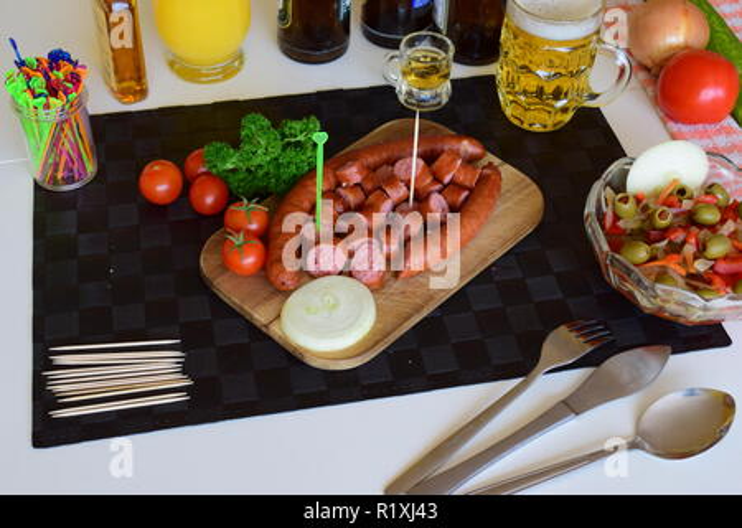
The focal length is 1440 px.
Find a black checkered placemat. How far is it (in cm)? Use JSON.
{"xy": [241, 363], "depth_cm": 82.1}
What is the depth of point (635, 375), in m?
0.83
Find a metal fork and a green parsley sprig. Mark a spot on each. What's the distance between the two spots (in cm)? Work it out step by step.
Metal fork: at (549, 358), depth ≈ 82.9 cm
Green parsley sprig: at (264, 155), depth ≈ 87.9 cm
Difference across the image ≈ 20.7 cm
Depth difference = 87.9 - 82.9 = 5.0 cm
Total distance = √(difference across the image² + depth difference²) = √(20.7² + 5.0²) = 21.3 cm
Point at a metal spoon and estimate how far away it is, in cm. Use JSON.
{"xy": [655, 434], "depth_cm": 80.3}
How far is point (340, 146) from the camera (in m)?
0.95
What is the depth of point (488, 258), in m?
0.88
